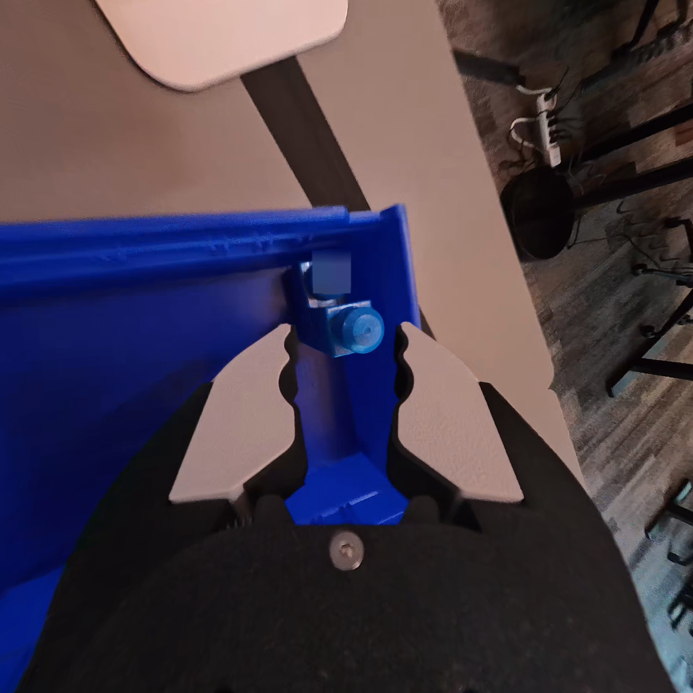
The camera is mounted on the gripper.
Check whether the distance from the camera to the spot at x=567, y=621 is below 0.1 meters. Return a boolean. True
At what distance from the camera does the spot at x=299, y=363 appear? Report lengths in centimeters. Somewhere near 25.2 centimeters.
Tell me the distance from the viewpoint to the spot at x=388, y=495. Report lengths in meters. Depth: 0.226 meters.
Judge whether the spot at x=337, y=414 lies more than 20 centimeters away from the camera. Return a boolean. True
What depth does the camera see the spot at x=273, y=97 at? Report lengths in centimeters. I'd estimate 21.8 centimeters.
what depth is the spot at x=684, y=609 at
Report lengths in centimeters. 243.4 centimeters.
